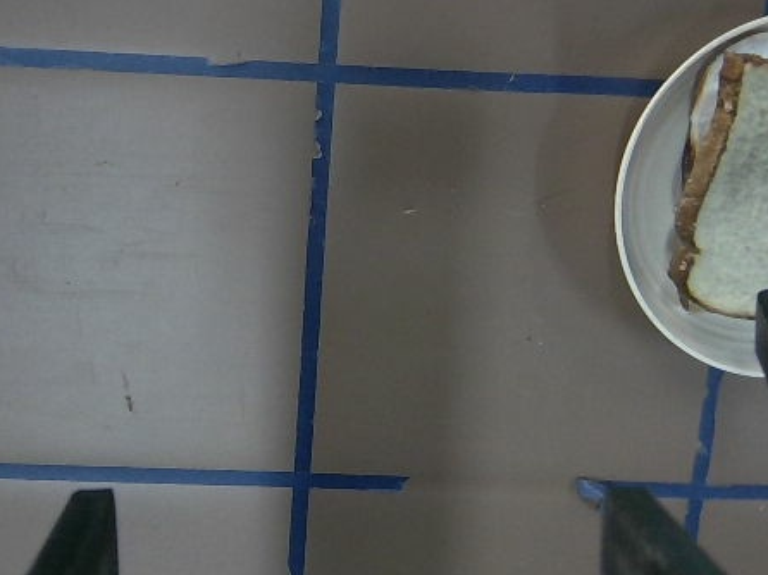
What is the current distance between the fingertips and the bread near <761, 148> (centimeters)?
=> 34.9 cm
